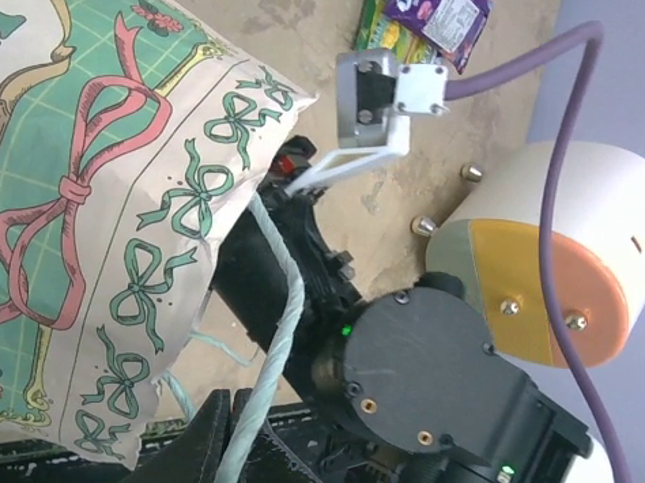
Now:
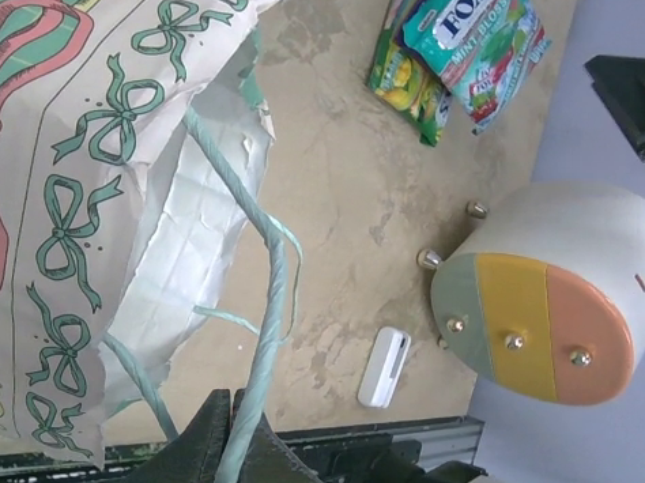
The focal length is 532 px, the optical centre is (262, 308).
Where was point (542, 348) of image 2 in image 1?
[537, 313]
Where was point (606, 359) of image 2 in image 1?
[601, 323]
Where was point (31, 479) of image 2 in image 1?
[31, 465]
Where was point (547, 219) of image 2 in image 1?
[542, 182]
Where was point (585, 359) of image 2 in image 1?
[581, 323]
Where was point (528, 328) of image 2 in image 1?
[523, 293]
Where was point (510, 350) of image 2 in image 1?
[506, 315]
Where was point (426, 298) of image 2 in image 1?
[421, 266]
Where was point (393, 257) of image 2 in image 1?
[387, 226]
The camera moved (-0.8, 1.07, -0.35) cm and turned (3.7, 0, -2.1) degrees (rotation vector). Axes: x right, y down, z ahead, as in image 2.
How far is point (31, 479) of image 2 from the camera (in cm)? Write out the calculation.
In image 1: (31, 465)
Lens distortion: small
Without the rotation = (31, 465) rotated by (-3.7, 0, 2.1) degrees = (20, 494)
Disparity in y = 494 - 479 = 15 px
Pixels from centre = 494 - 308 = 186 px
Depth = (focal length * move down - pixels from centre * move ahead) / disparity = (532 * 1.07 - 186 * (-0.35)) / 15 = (569.24 - (-65.1)) / 15 = 634.34 / 15 = 42.3 cm
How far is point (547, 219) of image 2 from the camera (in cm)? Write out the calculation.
In image 1: (542, 182)
Lens distortion: small
Without the rotation = (542, 182) rotated by (-3.7, 0, 2.1) degrees = (542, 228)
Disparity in y = 228 - 219 = 9 px, too small to triangulate
Depth ~ 60.2 cm
